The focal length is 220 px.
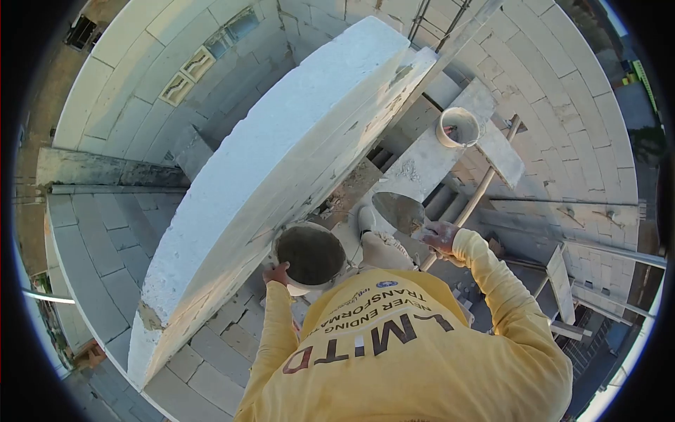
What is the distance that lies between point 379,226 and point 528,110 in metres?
1.510

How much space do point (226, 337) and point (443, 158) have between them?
1.697 meters

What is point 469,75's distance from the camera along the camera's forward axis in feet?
4.392

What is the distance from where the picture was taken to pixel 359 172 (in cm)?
312.6

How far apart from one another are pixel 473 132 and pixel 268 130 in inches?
52.91

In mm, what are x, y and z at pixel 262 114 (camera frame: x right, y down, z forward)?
(-93, -105, 222)

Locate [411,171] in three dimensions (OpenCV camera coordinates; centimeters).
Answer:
(43.4, -21.3, 130.2)

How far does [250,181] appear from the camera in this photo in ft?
0.738

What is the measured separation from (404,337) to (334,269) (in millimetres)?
639

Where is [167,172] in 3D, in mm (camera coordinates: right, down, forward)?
(-1454, -272, 1339)

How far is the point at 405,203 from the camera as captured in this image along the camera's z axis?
551 millimetres

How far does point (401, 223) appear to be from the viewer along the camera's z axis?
21.87 inches

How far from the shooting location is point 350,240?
4.209 ft

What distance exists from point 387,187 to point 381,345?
116.5 cm

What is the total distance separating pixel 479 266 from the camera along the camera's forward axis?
1.137 feet

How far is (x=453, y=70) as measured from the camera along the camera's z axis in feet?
4.541

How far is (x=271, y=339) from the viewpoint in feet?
1.285

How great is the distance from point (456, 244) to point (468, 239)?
0.027 meters
